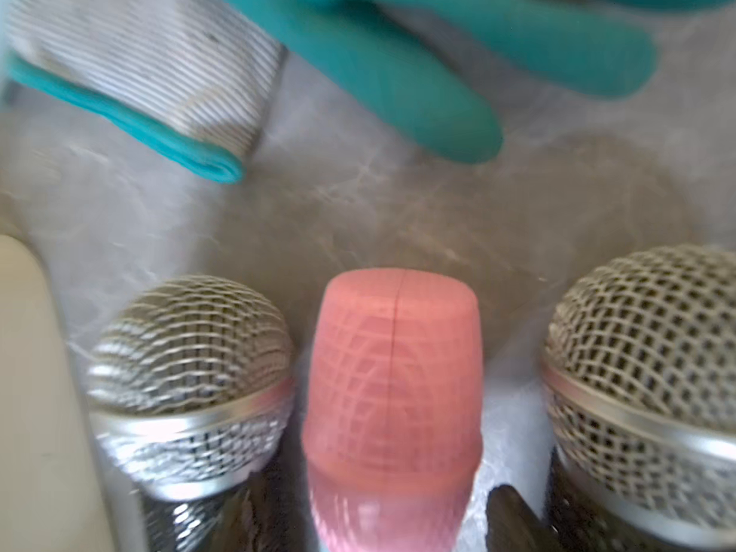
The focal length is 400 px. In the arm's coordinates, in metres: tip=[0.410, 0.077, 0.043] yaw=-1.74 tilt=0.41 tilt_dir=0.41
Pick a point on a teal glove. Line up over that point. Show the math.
Teal glove: at (403, 40)
Where the gripper would land: (367, 507)
Error right in the image ≈ 0.005 m
Error up in the image ≈ 0.103 m
Image right, in the arm's axes = (cos(yaw), sin(yaw)) = (cos(-1.74), sin(-1.74)) = (-0.168, -0.986)
Image up, in the arm's axes = (-sin(yaw), cos(yaw)) = (0.986, -0.168)
Move = error right * image right + error up * image up = 0.005 * (-0.168, -0.986) + 0.103 * (0.986, -0.168) = (0.101, -0.022) m
Target = tip + move = (0.410, 0.077) + (0.101, -0.022) = (0.511, 0.055) m
Length of the move = sqrt(0.101^2 + (-0.022)^2) = 0.103 m
Lined up to begin with (within 0.02 m)? 0.103 >= 0.02, so no
